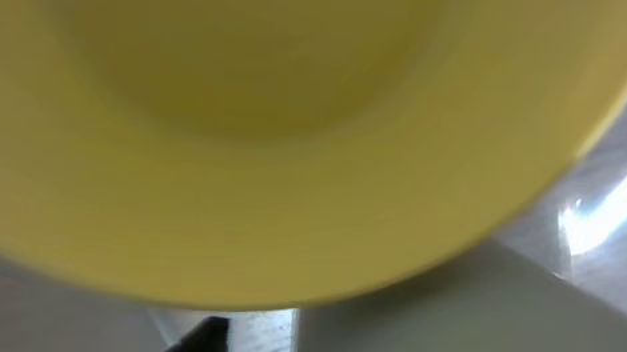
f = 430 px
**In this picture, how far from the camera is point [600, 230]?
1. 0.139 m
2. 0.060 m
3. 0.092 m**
1.

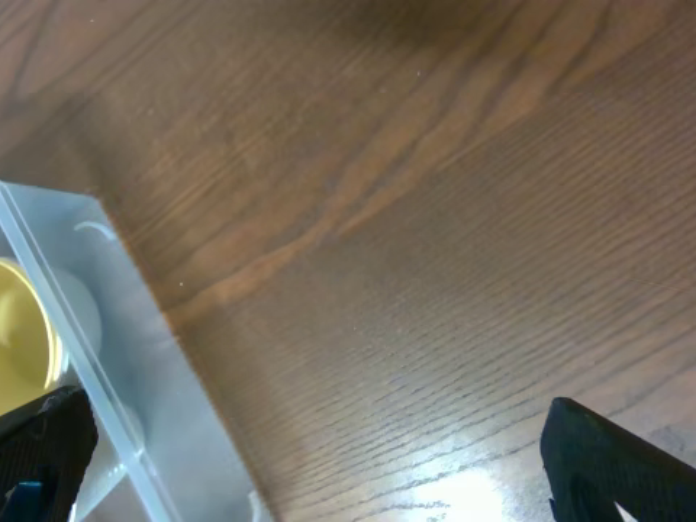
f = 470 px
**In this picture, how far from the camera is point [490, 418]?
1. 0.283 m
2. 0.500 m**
1.

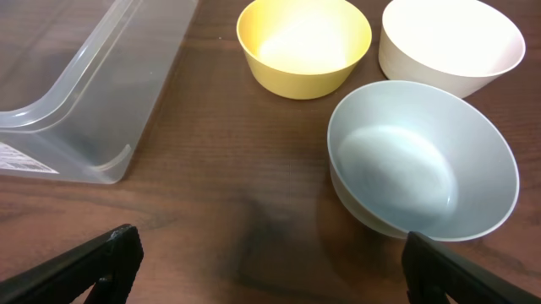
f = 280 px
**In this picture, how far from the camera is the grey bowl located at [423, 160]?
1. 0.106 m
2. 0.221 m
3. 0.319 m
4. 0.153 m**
2.

